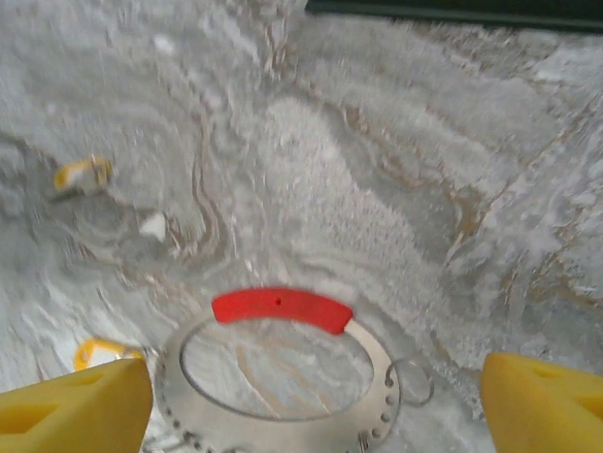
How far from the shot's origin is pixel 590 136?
0.22 metres

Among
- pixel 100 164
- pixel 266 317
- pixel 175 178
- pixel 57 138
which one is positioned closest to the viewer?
pixel 266 317

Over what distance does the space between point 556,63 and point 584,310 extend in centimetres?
15.7

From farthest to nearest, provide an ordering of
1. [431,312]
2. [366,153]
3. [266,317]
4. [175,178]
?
1. [175,178]
2. [366,153]
3. [266,317]
4. [431,312]

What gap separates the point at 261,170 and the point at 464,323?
15.6 cm

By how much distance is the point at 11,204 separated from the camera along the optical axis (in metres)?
0.32

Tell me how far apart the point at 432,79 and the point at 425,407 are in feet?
0.66

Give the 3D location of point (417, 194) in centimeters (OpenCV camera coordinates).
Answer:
(6.9, -1.9, 23.5)

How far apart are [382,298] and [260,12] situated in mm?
264

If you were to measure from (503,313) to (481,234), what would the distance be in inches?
1.69

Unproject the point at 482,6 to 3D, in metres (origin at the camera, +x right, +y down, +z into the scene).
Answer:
(0.122, -0.147, 0.263)

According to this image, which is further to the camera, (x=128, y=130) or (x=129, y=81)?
(x=129, y=81)

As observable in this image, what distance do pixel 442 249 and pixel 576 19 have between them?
17.5cm

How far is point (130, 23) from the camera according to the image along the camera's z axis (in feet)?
1.25

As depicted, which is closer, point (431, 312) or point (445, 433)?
point (445, 433)

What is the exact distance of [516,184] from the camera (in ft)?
0.73

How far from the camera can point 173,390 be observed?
0.23 meters

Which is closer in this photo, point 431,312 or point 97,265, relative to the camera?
point 431,312

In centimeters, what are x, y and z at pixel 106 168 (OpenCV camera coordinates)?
(-14.8, -4.4, 30.8)

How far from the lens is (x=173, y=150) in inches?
11.78

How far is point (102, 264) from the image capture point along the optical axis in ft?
0.90

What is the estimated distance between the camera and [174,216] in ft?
0.90

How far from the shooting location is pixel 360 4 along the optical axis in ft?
0.98
